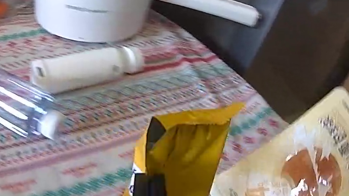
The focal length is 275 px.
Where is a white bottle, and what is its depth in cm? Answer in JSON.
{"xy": [84, 67], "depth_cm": 35.2}
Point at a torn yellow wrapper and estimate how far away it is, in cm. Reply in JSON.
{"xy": [187, 157], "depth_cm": 12.9}
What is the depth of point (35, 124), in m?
0.280
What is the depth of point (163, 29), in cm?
53.1
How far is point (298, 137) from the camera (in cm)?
20.3
